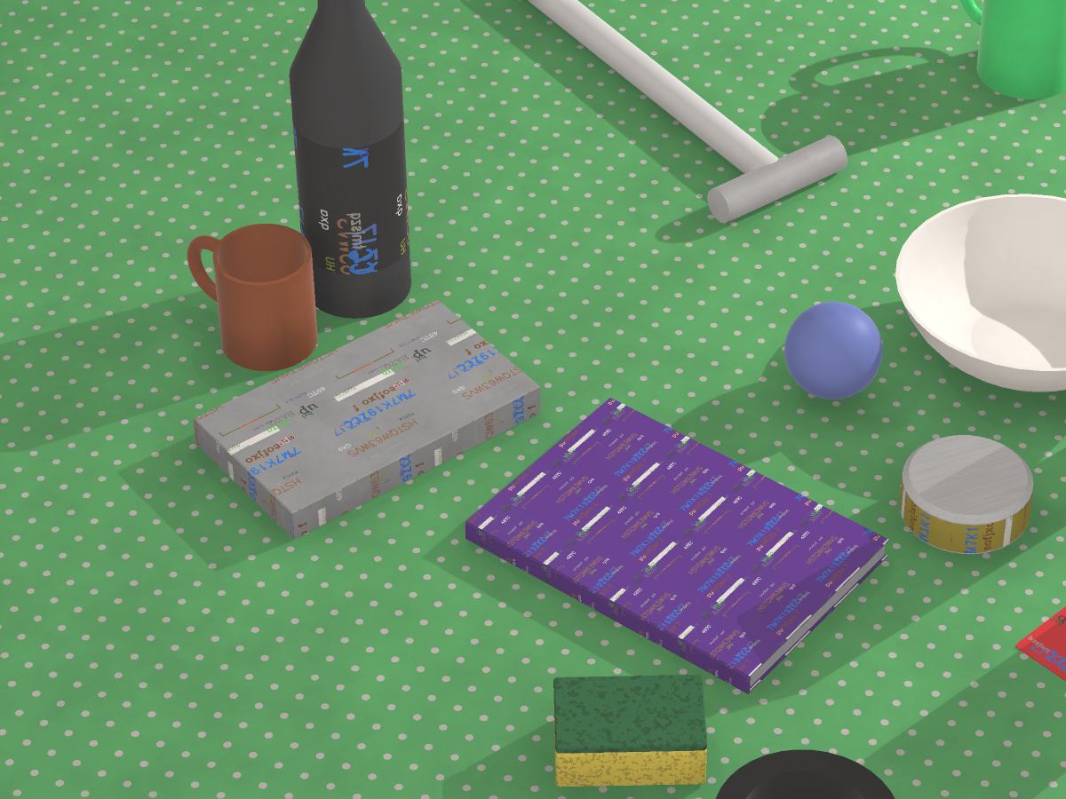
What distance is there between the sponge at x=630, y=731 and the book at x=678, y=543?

0.19 m

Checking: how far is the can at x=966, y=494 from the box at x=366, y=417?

0.40 m

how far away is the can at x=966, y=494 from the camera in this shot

2.10 m

